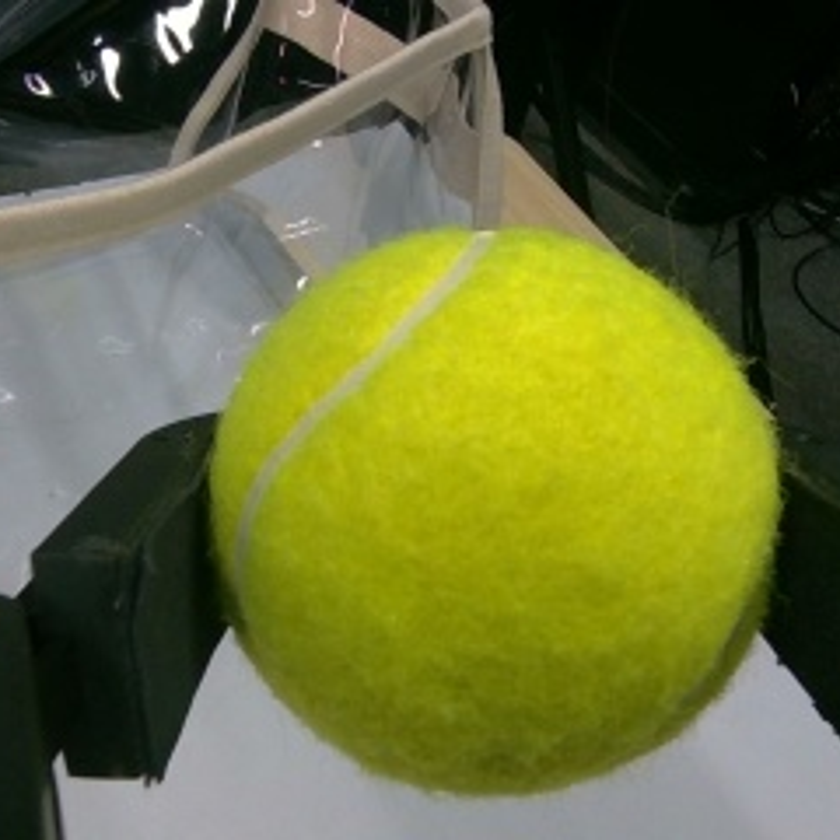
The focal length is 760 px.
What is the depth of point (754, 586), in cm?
7.7
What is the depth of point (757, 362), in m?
1.382
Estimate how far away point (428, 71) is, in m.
0.208
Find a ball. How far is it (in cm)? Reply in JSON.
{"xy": [491, 509], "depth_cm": 6.8}
